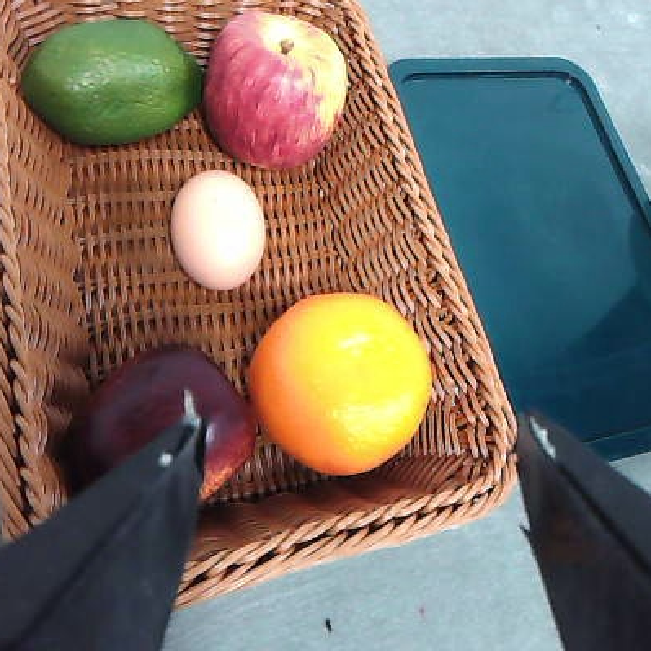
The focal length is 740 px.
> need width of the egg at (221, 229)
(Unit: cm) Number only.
4.3
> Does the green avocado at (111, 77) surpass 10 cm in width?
no
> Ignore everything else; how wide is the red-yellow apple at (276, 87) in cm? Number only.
6.9
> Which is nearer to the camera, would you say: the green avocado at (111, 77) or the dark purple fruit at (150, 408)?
dark purple fruit
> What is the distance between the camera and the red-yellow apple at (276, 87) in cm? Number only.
34.8
